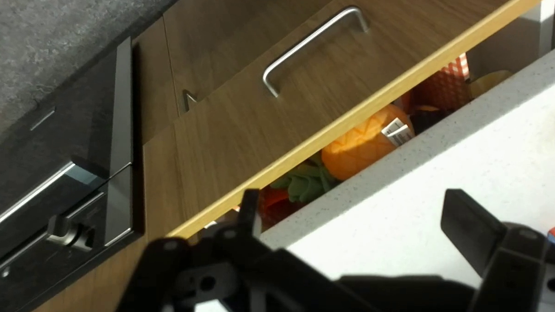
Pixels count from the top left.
What's the camera's distance to the spot at [496, 261]? (in centimeters) Round it. -> About 9 cm.
Which one is deeper in the image, the spot at [186, 18] or the speckled white countertop at [383, 227]? -> That would be the spot at [186, 18].
Looking at this photo, what's the depth of the spot at [119, 239]? (in centimeters) Round it. -> The depth is 44 cm.
Compared with the spot at [76, 229], is the spot at [354, 77] closer to the camera? -> yes
What is the depth value of the spot at [171, 65]? (in centimeters) Round it. -> 67 cm from the camera.
Estimate, in the real 3D scene, the distance from the speckled white countertop at [383, 227] to the spot at [186, 18]. (in centimeters) Round it. -> 65 cm
Need depth of the spot at [373, 267] from the camera. (in centimeters) Round it. -> It's roughly 38 cm from the lens.
